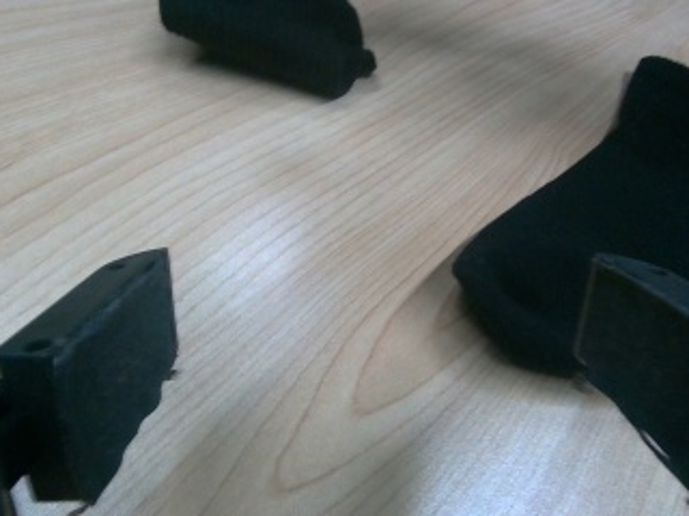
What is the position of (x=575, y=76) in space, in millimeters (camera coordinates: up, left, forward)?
(109, -138, 281)

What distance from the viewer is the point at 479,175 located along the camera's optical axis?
20.0 centimetres

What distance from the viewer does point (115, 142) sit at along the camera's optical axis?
0.543ft

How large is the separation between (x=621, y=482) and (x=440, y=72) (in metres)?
0.201

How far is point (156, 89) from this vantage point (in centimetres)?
18.9

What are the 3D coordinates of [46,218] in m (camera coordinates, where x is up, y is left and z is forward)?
(0.012, 0.091, 0.140)

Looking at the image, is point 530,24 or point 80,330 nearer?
point 80,330

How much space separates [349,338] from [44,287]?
87 mm

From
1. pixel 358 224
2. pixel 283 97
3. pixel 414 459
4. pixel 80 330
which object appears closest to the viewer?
pixel 80 330

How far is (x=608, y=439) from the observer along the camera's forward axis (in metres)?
0.137

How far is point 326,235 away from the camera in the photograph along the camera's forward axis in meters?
0.161

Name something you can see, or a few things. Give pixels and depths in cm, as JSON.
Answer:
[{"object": "flat sock", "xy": [634, 246], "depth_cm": 18.7}]

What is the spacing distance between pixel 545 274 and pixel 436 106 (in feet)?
0.342

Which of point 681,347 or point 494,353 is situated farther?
point 494,353

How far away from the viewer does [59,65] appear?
18.5 cm

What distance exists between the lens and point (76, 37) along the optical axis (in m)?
0.198

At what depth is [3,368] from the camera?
5.9 cm

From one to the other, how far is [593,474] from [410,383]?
55mm
